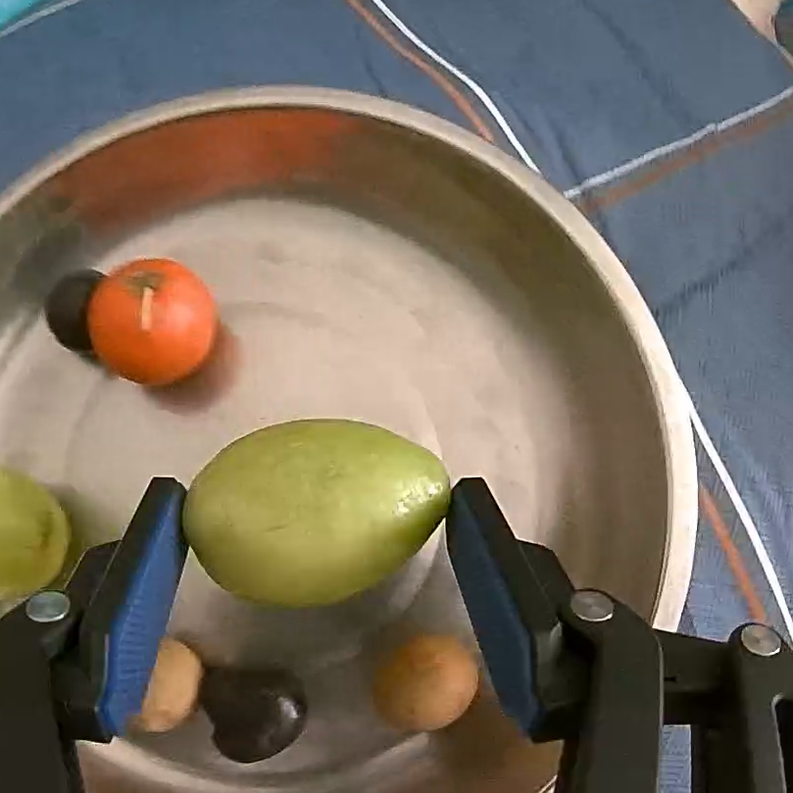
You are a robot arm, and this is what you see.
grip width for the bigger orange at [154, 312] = 4 cm
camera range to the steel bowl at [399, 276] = 18 cm
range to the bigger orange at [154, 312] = 15 cm
